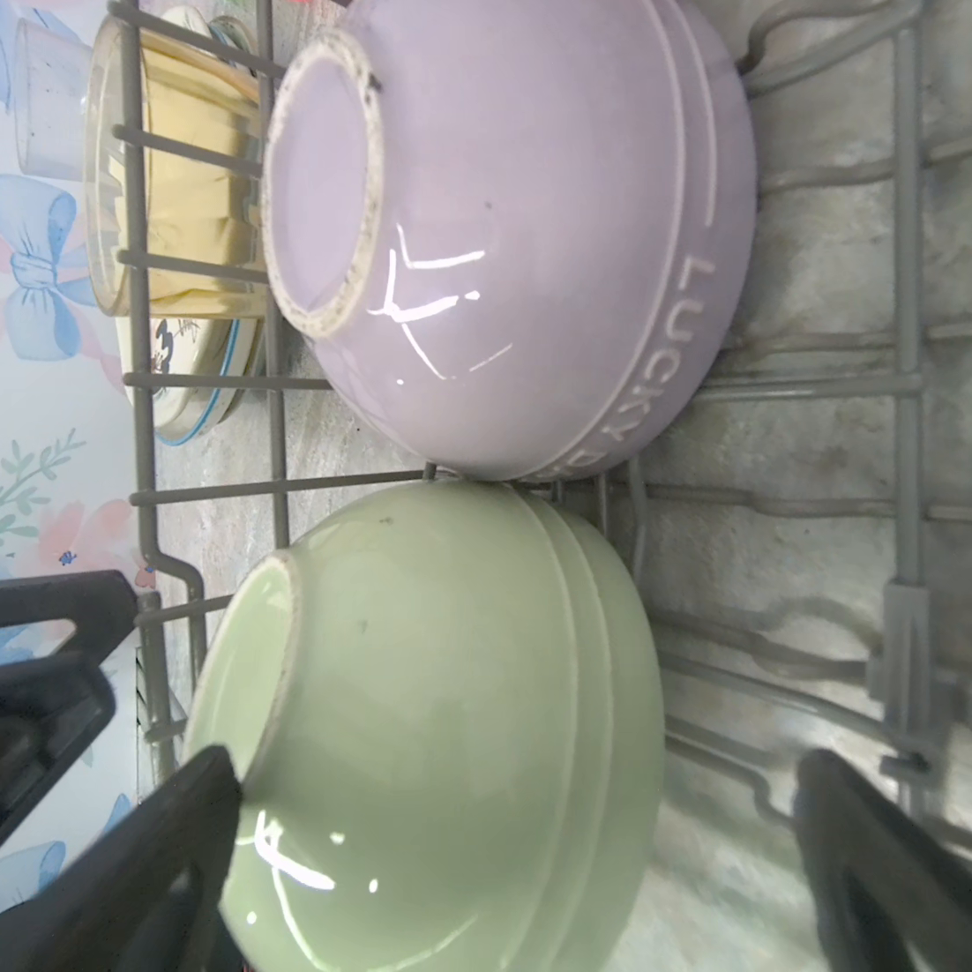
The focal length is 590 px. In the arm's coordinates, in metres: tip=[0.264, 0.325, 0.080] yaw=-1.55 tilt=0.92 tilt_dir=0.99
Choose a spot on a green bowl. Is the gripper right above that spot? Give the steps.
Green bowl: pixel (430, 694)
Where the gripper would land: (552, 759)
Error right in the picture ≈ -0.012 m
Error up in the picture ≈ 0.012 m
Picture right, in the arm's axes = (cos(yaw), sin(yaw)) = (cos(-1.55), sin(-1.55)) = (0.021, -1.000)
Picture up, in the arm's axes = (-sin(yaw), cos(yaw)) = (1.000, 0.021)
Move = error right × picture right + error up × picture up = -0.012 × (0.021, -1.000) + 0.012 × (1.000, 0.021) = (0.012, 0.012) m
Target = tip + move = (0.264, 0.325) + (0.012, 0.012) = (0.276, 0.337) m
Distance to move = √(0.012² + 0.012²) = 0.017 m
Lined up (within 0.02 m)? 0.017 < 0.02, so yes
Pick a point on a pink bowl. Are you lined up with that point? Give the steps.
Pink bowl: pixel (512, 158)
Where the gripper would land: (552, 759)
Error right in the picture ≈ 0.002 m
Error up in the picture ≈ 0.092 m
Picture right, in the arm's axes = (cos(yaw), sin(yaw)) = (cos(-1.55), sin(-1.55)) = (0.021, -1.000)
Picture up, in the arm's axes = (-sin(yaw), cos(yaw)) = (1.000, 0.021)
Move = error right × picture right + error up × picture up = 0.002 × (0.021, -1.000) + 0.092 × (1.000, 0.021) = (0.092, 0.000) m
Target = tip + move = (0.264, 0.325) + (0.092, 0.000) = (0.356, 0.325) m
Distance to move = √(0.092² + 0.000²) = 0.092 m
Lined up (within 0.02 m)? 0.092 ≥ 0.02, so no
